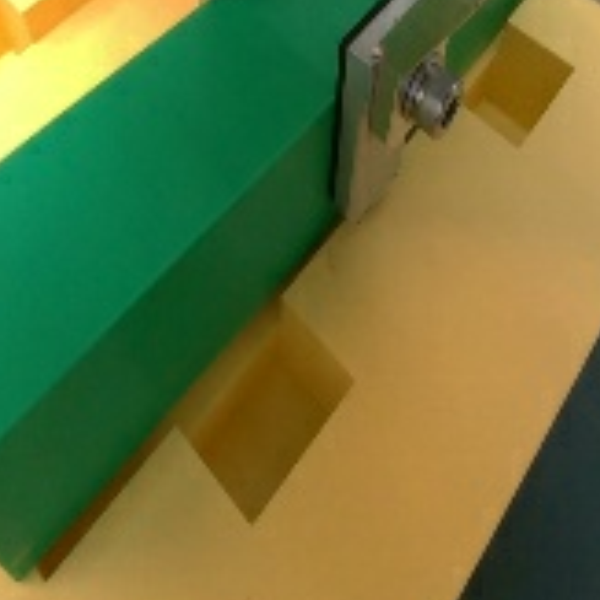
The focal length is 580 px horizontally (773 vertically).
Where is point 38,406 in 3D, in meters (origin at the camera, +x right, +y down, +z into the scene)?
(-0.040, 0.012, 0.086)

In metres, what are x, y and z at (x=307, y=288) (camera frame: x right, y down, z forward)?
(0.002, -0.002, 0.137)

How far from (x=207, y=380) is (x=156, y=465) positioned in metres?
0.03

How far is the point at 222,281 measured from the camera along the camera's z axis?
114 millimetres

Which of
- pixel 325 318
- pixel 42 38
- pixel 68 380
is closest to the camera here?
pixel 68 380

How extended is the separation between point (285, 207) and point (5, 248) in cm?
5.4

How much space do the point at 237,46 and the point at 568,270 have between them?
88mm

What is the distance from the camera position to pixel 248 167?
107 mm

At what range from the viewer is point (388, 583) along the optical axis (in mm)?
113

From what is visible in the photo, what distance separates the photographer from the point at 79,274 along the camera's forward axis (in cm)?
9.4

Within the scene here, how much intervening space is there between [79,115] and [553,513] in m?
0.15

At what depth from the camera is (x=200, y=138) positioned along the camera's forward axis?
109 mm

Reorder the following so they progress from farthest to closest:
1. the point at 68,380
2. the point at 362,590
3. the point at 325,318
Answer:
the point at 325,318 → the point at 362,590 → the point at 68,380

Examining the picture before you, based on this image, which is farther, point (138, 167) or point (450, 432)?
point (450, 432)

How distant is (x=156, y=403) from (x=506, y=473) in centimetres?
7.2

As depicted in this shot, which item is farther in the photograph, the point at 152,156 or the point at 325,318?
the point at 325,318

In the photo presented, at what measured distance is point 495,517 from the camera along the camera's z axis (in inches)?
4.66

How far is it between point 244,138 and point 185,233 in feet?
0.07

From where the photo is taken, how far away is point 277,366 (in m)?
0.15

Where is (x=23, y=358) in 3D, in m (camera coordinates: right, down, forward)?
(-0.043, 0.007, 0.087)

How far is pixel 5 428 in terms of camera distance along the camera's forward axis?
0.272 feet

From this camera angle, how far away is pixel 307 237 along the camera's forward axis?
0.450ft

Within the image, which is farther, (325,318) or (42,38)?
(42,38)
